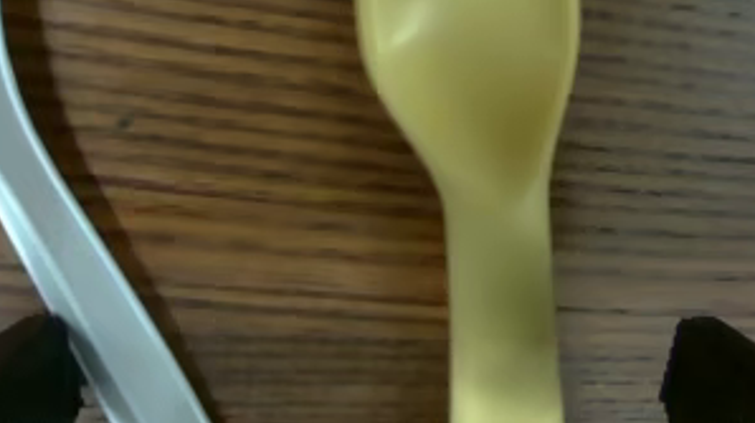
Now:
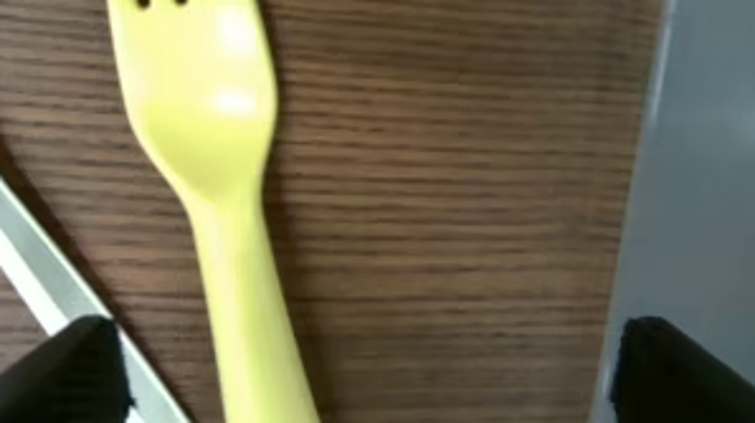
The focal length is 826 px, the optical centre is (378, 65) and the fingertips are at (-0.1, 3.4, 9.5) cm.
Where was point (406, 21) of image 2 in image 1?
out of view
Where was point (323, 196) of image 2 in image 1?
[602, 174]
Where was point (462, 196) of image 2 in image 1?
out of view
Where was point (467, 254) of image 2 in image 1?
out of view
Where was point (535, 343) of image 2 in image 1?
out of view
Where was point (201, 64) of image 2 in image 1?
out of view
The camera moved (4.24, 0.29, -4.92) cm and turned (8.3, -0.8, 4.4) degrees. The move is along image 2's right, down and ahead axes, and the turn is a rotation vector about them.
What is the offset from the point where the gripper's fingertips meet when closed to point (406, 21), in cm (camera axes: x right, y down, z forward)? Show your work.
Match in image 1: out of view, so can't triangulate
Depth ≈ 15.2 cm
Right of the camera = (x - centre x) × depth / focal length = (406 - 378) × 15.2 / 826 = 0.5 cm
Down from the camera = (y - centre y) × depth / focal length = (21 - 65) × 15.2 / 826 = -0.8 cm
From the fingertips = (right, down, depth) - fingertips = (0.5, -0.8, 15.2) - (-0.1, 3.4, 9.5) = (0.6, -4.2, 5.7) cm
Between the fingers? no
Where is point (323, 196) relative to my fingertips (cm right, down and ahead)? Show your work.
Match in image 1: (602, 174)
Lens distortion: small
With the camera's turn undone = (602, 174) rotated by (-8.3, 0.8, -4.4) degrees = (634, 281)
Parallax in x = 634 - 323 = 311 px
Pixels from centre = 634 - 378 = 256 px
Depth = (focal length × move right - pixels from centre × move ahead) / parallax = (826 × 4.24 - 256 × (-4.92)) / 311 = (3502.24 - (-1259.52)) / 311 = 4761.76 / 311 = 15.3 cm
Right of the camera = (x - centre x) × depth / focal length = (323 - 378) × 15.3 / 826 = -1.0 cm
Down from the camera = (y - centre y) × depth / focal length = (196 - 65) × 15.3 / 826 = 2.4 cm
From the fingertips = (right, down, depth) - fingertips = (-1.0, 2.4, 15.3) - (-0.1, 3.4, 9.5) = (-0.9, -1.0, 5.8) cm
Between the fingers? no
